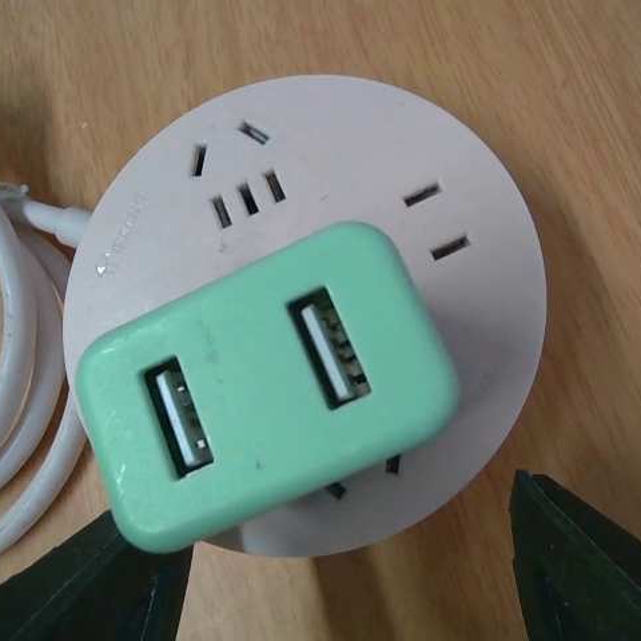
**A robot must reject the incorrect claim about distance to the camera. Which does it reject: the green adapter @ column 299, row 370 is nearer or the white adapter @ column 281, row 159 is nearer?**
the white adapter is nearer

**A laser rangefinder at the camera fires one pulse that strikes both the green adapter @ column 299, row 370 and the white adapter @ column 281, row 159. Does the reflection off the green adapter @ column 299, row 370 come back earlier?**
yes

